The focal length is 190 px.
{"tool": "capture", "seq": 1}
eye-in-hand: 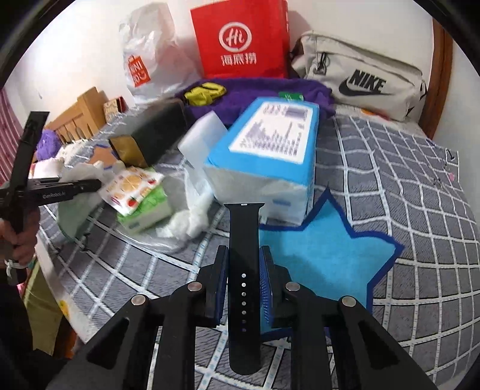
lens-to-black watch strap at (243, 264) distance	4.3in.
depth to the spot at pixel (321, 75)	12.7in.
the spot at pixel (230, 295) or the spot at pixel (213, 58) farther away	The spot at pixel (213, 58).
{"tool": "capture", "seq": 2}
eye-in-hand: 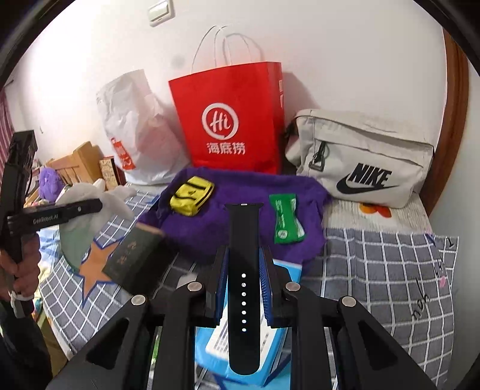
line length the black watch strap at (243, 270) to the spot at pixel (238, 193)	12.3in.
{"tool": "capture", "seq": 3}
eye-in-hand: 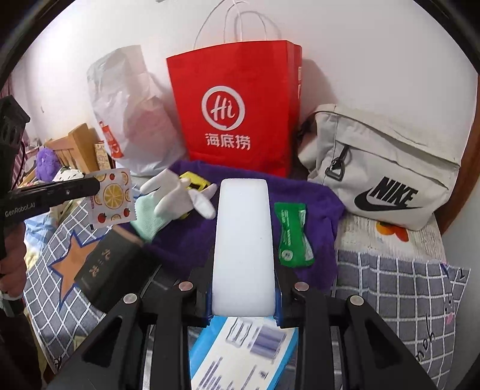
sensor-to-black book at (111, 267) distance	7.4in.
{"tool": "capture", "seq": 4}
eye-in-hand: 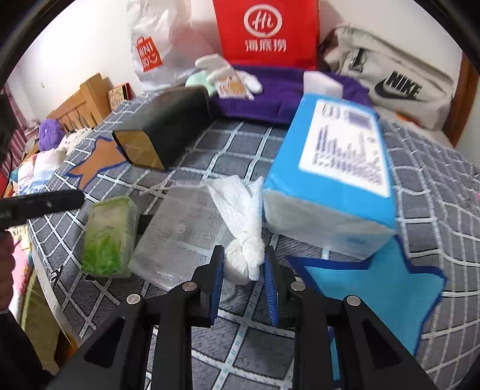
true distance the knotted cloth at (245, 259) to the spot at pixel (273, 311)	1.7in.
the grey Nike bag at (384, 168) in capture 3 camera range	9.0in.
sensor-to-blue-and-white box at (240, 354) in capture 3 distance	4.9in.
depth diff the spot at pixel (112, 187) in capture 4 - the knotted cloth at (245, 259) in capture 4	3.5in.
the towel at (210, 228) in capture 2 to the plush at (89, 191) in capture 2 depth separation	6.4in.
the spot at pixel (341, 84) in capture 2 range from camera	12.7in.
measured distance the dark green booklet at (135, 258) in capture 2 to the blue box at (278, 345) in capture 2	9.3in.
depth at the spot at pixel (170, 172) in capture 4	7.9in.
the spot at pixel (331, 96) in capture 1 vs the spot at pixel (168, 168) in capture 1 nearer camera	The spot at pixel (168, 168) in capture 1.
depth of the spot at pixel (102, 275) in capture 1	5.8in.
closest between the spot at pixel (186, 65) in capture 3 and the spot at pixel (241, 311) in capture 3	The spot at pixel (241, 311) in capture 3.
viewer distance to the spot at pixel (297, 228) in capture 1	6.4in.
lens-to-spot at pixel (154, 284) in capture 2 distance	10.6in.
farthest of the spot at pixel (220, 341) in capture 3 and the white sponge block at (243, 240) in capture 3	The spot at pixel (220, 341) in capture 3.
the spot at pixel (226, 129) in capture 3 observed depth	12.5in.
